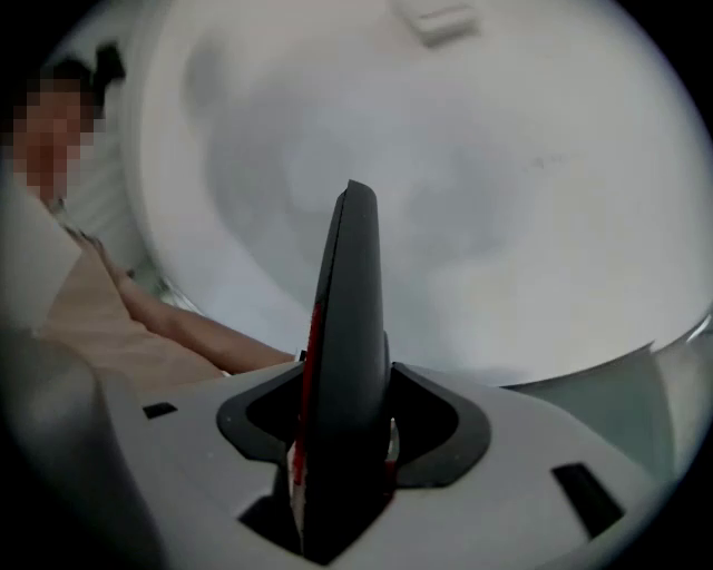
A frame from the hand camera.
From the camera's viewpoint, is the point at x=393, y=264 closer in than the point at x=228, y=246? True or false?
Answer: true
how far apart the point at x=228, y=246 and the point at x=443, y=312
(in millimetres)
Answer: 776 millimetres
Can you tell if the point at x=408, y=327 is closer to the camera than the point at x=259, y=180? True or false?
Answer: false
